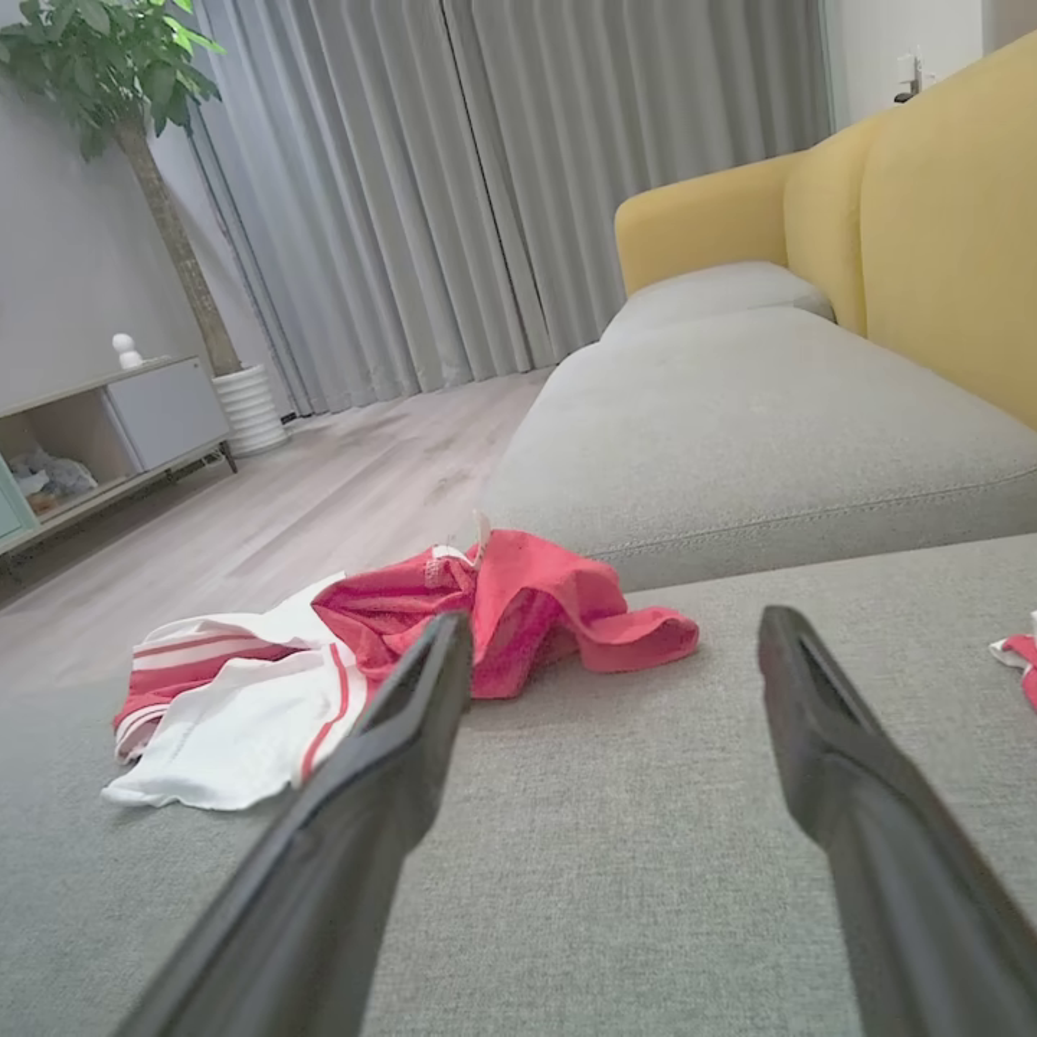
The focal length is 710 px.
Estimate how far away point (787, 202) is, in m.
2.291
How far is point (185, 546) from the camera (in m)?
2.115
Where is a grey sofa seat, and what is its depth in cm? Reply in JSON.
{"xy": [736, 444], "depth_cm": 65.8}
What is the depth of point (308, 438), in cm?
328.8
